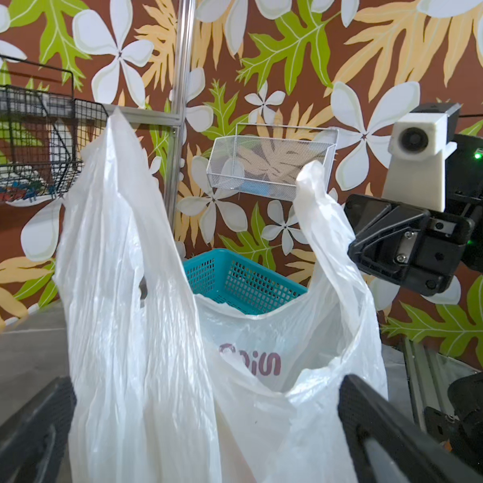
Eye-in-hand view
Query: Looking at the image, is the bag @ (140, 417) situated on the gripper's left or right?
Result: left
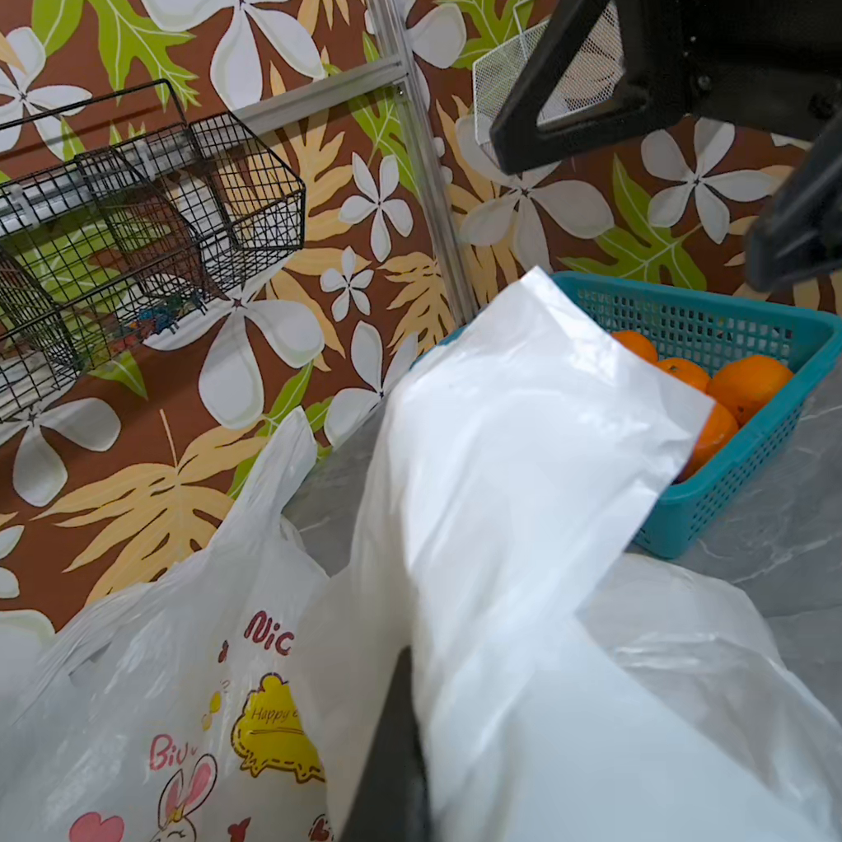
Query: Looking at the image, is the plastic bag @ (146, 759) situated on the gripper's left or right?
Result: left
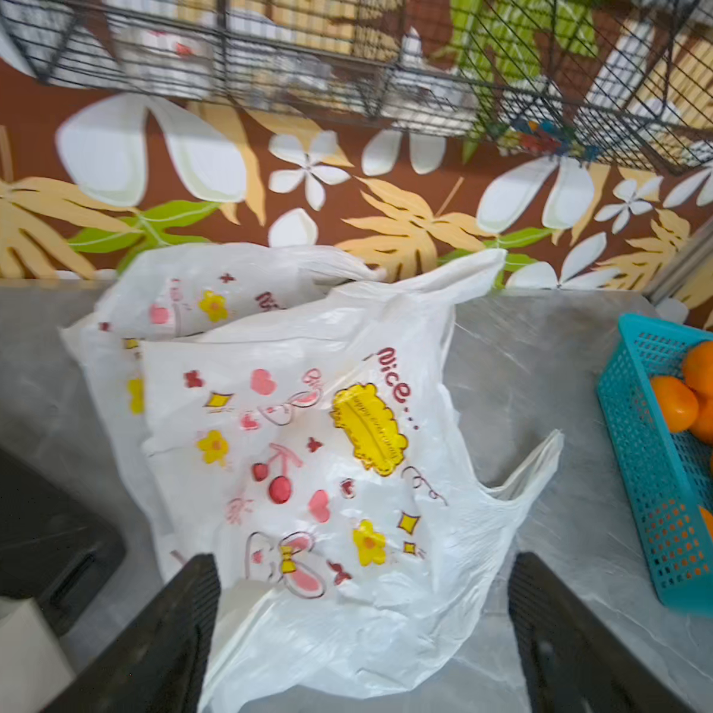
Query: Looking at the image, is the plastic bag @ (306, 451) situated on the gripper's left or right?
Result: left
